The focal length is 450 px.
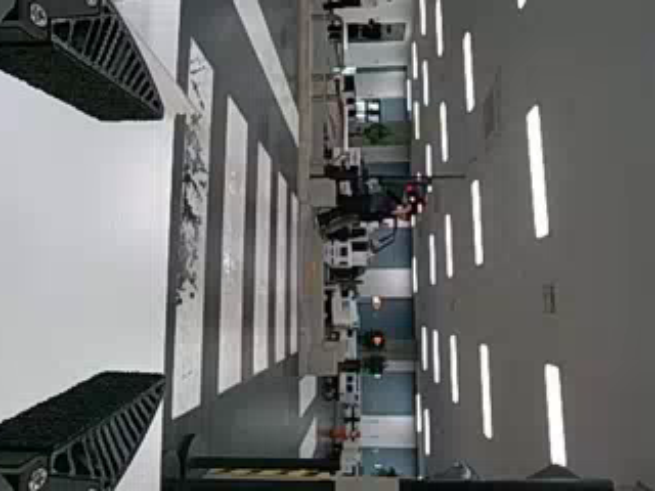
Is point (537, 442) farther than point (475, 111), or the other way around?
point (475, 111)

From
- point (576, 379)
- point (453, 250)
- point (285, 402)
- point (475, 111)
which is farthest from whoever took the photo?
point (453, 250)

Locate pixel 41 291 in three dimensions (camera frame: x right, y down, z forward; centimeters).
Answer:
(-29.0, 4.7, 44.9)

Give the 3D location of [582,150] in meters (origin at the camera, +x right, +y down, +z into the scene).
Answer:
(1.952, -0.731, 3.380)

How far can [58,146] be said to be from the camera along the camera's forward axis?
0.475 meters

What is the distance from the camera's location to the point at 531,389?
4.546 m

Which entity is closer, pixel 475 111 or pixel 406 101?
pixel 475 111

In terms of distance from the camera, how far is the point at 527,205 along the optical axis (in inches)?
180.41

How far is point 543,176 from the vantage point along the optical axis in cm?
413.5

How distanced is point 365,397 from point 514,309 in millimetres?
8679

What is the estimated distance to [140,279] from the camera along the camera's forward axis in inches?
25.20

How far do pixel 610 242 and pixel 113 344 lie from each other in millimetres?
3277

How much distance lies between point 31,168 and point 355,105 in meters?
11.972

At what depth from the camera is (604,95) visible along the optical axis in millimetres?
3035

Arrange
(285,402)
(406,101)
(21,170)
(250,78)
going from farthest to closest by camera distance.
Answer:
(406,101) > (285,402) > (250,78) > (21,170)

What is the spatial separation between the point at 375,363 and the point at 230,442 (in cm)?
981.2

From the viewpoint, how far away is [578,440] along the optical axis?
347.4cm

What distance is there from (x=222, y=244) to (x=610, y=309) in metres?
2.736

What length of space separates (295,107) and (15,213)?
6.572 m

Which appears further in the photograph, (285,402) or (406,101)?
(406,101)

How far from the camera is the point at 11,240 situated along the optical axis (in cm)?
41.1

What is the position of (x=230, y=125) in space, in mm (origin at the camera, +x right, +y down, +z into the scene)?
(-761, -937, 3468)

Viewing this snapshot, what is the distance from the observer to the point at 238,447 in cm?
356.4
